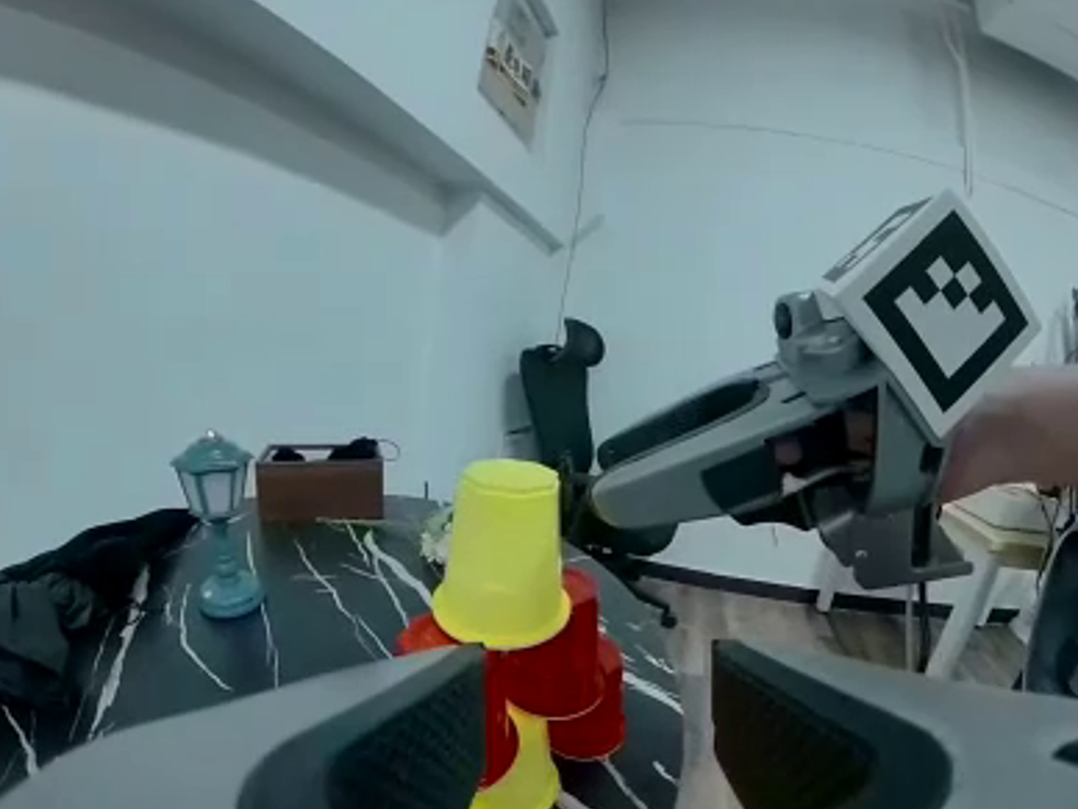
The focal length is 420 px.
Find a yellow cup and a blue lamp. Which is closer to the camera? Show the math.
Yellow cup: pixel (504, 596), depth ≈ 18.7 cm
Blue lamp: pixel (212, 468), depth ≈ 31.6 cm
Comparison: 18.7 < 31.6
Answer: yellow cup
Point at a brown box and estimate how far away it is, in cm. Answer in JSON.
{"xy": [298, 493], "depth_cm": 57.3}
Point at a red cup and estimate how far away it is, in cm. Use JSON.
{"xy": [595, 735], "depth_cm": 27.7}
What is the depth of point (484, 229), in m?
1.183
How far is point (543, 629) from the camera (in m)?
0.196
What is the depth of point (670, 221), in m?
1.656
